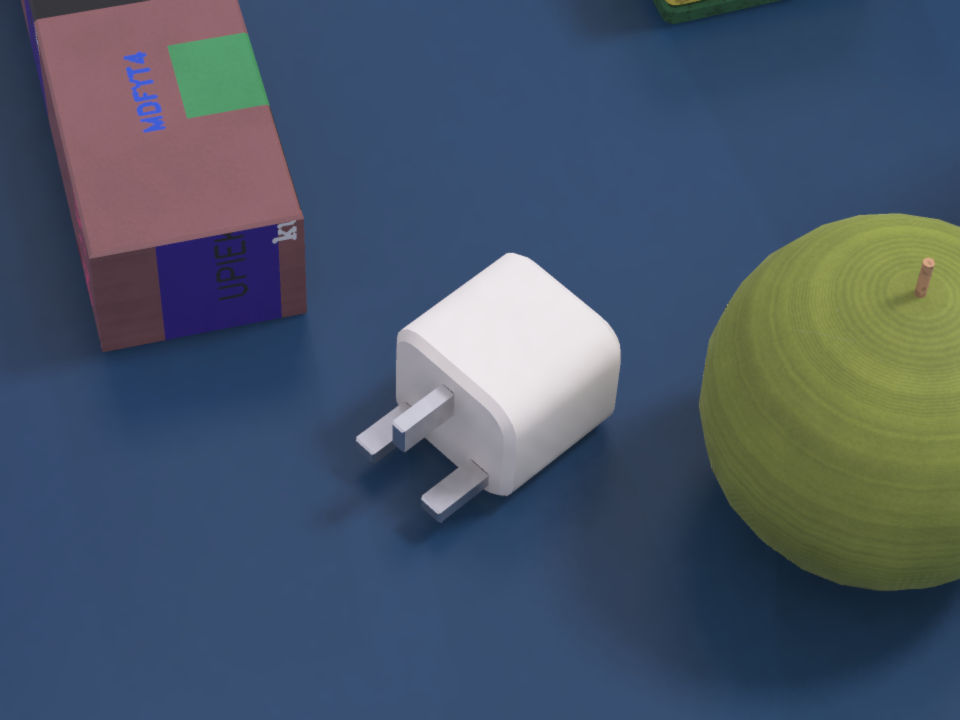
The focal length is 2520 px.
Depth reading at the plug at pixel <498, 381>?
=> About 21.9 inches.
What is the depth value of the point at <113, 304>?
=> About 23.2 inches.
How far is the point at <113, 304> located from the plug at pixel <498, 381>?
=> About 3.8 inches.
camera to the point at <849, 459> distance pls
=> About 20.3 inches.
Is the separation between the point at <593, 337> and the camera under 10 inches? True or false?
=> False.
